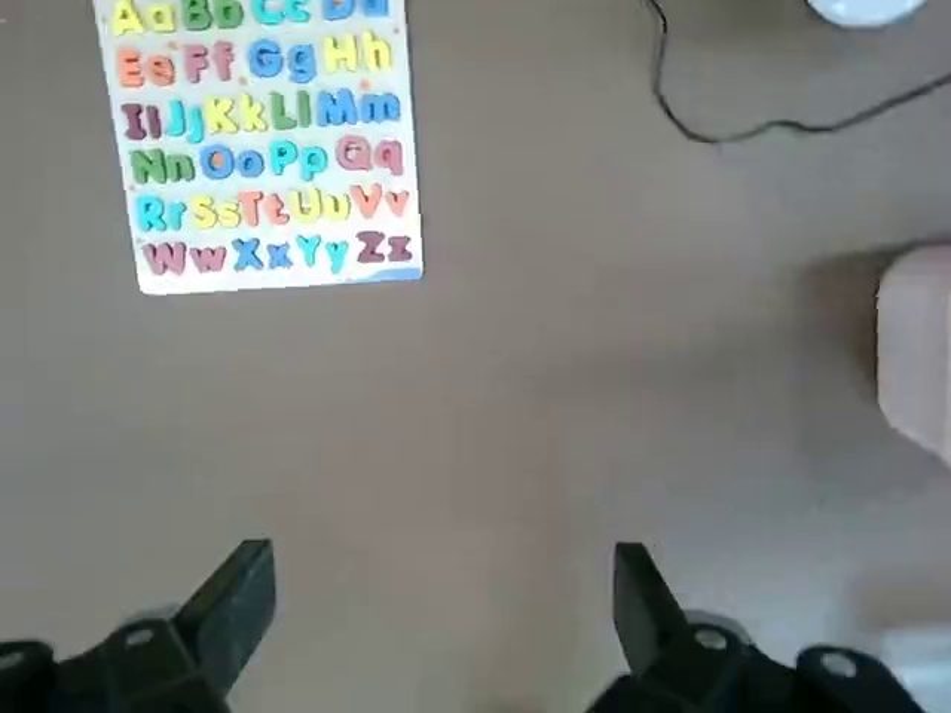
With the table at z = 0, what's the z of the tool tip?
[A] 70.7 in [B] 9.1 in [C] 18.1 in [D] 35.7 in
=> C
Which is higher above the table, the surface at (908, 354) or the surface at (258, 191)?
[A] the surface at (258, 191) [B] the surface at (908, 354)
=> B
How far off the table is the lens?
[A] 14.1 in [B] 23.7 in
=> B
